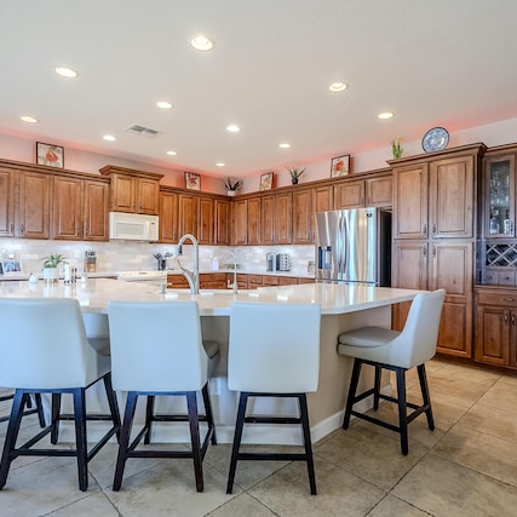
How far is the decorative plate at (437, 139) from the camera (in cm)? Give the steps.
Endpoints: (421, 140), (449, 140)
True size: about 32.1 cm
Size in the image = 449 - 421 = 28 px
Focal length: about 360 px
Depth = focal length * true size / size in the image = 360 * 32.1 / 28 = 412.7 cm
